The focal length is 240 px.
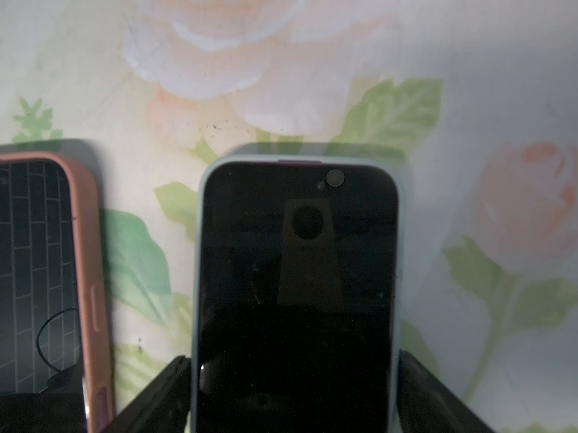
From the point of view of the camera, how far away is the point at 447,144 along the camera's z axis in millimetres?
96

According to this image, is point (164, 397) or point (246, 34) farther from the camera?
point (246, 34)

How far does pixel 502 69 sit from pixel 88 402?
0.198 meters

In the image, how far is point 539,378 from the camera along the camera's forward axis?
3.65 inches

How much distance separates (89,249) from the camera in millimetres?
93

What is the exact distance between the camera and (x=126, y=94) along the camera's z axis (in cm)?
10.3

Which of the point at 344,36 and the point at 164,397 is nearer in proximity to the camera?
the point at 164,397

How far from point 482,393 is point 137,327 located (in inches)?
5.53

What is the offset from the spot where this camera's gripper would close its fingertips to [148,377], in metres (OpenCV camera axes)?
(-0.059, 0.010, 0.006)

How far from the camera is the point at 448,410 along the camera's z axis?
0.063 meters

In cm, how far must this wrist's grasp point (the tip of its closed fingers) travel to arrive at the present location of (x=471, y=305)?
7.4

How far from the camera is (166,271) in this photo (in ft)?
0.329

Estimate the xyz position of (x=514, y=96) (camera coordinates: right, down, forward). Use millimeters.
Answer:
(86, -43, 96)

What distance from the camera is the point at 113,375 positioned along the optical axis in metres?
0.100

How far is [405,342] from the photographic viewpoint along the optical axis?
3.69 inches

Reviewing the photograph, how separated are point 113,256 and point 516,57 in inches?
6.96

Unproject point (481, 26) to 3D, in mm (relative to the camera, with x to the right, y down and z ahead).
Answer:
(74, -68, 97)

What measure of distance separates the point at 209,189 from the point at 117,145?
0.169 feet

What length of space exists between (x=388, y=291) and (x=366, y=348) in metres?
0.020

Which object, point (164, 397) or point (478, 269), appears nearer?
point (164, 397)

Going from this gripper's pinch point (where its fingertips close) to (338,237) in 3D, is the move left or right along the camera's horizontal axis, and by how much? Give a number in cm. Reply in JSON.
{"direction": "right", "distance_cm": 1.8}

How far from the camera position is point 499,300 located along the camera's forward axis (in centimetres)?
9.3

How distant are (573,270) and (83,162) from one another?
0.200 meters

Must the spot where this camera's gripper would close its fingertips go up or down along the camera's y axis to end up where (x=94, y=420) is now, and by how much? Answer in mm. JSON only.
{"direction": "down", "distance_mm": 19}

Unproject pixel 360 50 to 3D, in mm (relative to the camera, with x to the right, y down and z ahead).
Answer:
(28, -61, 99)
